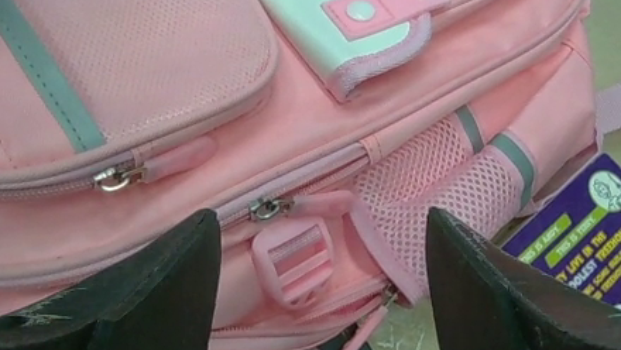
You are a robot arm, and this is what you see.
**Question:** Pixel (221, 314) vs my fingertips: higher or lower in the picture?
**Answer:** lower

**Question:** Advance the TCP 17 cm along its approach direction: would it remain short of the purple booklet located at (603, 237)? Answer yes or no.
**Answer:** no

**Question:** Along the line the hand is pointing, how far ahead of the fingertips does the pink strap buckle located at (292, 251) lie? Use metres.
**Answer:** 0.027

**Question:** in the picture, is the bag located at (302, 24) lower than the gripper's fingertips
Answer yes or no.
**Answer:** no

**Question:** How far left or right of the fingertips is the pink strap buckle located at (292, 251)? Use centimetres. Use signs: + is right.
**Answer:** -1.2

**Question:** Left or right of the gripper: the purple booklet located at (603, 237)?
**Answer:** right

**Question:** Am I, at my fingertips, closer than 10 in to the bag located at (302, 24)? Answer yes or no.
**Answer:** yes

